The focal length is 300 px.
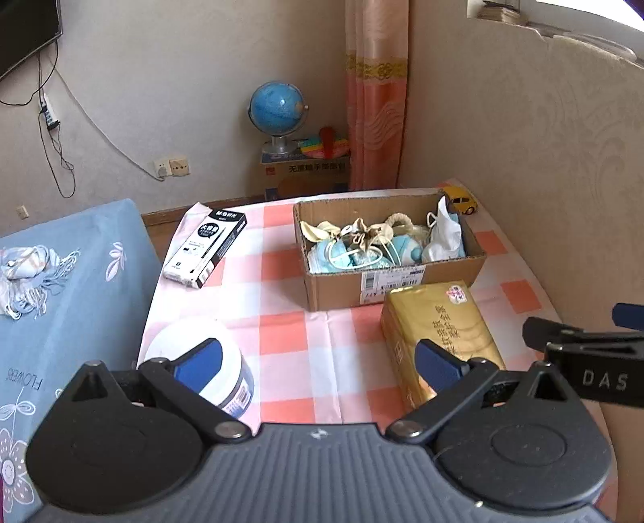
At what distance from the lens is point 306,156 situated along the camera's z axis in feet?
3.438

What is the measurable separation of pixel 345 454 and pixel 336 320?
302mm

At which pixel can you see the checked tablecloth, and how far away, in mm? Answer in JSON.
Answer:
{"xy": [322, 322], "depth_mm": 352}

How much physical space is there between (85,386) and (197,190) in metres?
1.416

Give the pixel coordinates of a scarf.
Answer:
(28, 269)

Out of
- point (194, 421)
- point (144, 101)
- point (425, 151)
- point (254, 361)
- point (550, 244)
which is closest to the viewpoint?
point (194, 421)

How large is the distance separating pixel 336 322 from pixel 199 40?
3.829 feet

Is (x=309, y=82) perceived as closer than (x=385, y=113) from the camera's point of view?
No

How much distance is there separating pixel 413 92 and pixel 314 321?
2.411 feet

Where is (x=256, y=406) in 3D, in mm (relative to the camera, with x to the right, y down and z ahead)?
(-64, 141, 283)

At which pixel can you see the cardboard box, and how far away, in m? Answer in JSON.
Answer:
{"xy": [386, 281], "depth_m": 0.330}

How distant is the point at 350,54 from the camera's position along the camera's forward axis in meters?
0.740

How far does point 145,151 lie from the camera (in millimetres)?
1122

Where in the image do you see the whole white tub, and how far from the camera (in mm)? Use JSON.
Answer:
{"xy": [201, 362], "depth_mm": 109}

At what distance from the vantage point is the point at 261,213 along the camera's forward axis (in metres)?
0.503

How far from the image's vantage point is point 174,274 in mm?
391

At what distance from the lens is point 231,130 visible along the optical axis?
114.0 centimetres

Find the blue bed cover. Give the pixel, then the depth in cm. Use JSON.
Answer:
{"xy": [81, 322], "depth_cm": 52.1}

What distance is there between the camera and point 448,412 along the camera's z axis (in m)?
0.063

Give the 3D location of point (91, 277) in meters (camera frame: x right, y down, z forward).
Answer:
(-0.558, 0.017, 0.581)

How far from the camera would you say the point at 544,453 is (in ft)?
0.134

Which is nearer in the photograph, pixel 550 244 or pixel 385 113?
pixel 550 244
